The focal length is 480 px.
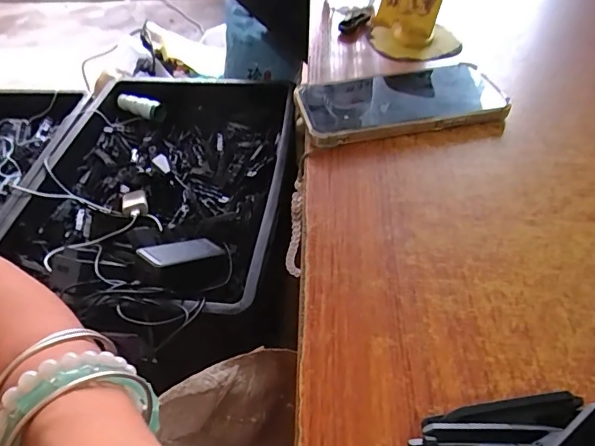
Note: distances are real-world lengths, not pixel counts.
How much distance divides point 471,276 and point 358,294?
0.069 m

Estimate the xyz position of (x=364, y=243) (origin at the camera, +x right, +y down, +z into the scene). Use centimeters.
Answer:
(4.3, 1.3, 30.6)

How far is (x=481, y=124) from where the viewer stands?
1.301 feet

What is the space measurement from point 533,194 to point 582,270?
6.4cm

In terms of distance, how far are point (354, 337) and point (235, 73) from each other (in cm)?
97.8

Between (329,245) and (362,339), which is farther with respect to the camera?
(329,245)

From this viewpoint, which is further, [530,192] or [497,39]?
[497,39]

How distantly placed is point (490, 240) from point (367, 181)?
0.311 feet

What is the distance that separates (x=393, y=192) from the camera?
0.342 meters

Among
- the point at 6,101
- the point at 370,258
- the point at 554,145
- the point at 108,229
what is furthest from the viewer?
the point at 6,101

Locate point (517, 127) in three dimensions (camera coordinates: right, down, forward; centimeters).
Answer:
(18.5, -8.0, 40.4)

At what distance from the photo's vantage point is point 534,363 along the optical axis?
247 millimetres

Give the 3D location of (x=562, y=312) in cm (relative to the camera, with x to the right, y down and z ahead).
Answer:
(14.8, 5.0, 26.8)

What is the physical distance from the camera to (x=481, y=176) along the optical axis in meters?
0.353

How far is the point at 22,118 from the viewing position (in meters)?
1.027

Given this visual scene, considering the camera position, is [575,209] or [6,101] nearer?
[575,209]

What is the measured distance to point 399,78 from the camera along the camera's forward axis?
1.424ft

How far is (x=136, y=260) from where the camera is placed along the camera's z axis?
2.495 feet

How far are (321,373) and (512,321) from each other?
109mm

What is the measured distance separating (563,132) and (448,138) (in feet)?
0.323

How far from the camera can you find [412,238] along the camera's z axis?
309 millimetres

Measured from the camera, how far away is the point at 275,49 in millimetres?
1063

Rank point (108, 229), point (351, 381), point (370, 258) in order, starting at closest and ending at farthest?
point (351, 381), point (370, 258), point (108, 229)
